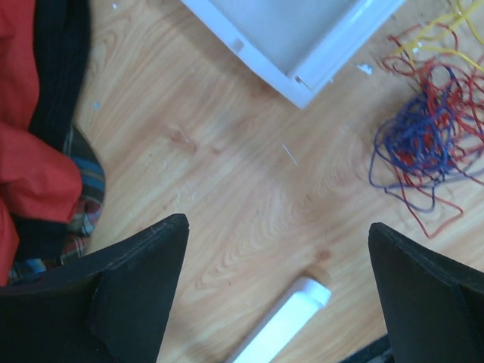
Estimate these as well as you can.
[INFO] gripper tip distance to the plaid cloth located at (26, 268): 259 millimeters
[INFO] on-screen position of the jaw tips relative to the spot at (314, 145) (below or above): below
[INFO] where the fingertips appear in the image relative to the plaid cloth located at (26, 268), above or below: above
